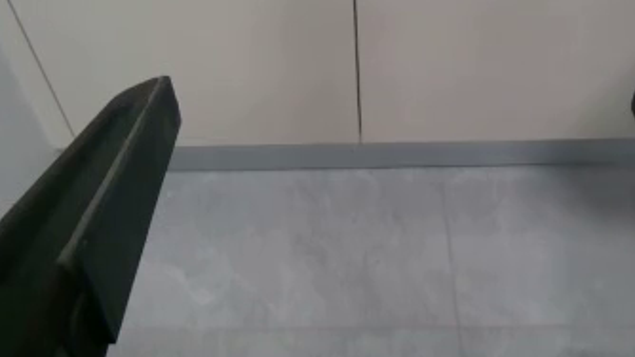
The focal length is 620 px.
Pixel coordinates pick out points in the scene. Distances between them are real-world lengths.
Operator: What's the straight distance from point 499,226 over to point 0,71? Roughly is fine. Reply in plain English.
Robot: I get 711 mm.
Operator: Work out whether point 499,226 or point 0,71 is the more distant one. Reply in plain English.
Robot: Point 499,226 is the farther one.
Operator: How far back from point 57,65 is point 308,217 along the optical axis? Roughly is fine. Reply in plain English.
Robot: Around 151 mm, I think.
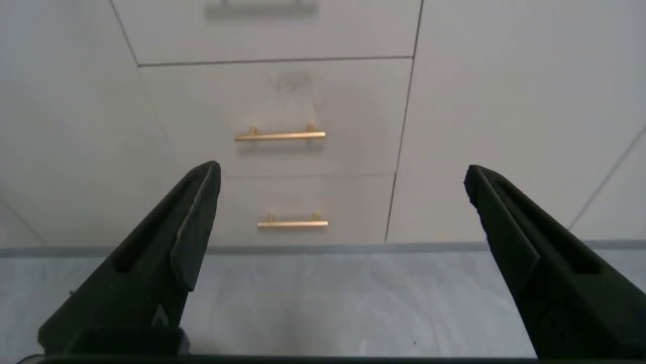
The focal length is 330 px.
Operator: What's the straight distance from point 596,111 over to point 122,86? Roughly is fine. Reply in plain English.
Robot: I get 790 mm.
Operator: Work out whether point 615,137 or point 243,90 is the more distant one. Reply in plain English.
Robot: Point 615,137 is the farther one.
Operator: How far back from point 122,86 is point 465,276 along the optical axis? Roughly is fine. Reply in plain English.
Robot: Around 308 mm, I think.
